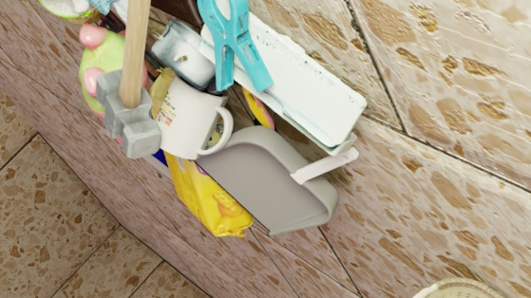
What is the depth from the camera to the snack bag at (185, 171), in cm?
126.6
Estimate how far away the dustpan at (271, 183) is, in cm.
109.5
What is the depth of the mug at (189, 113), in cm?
110.9
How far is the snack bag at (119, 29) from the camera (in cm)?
134.4
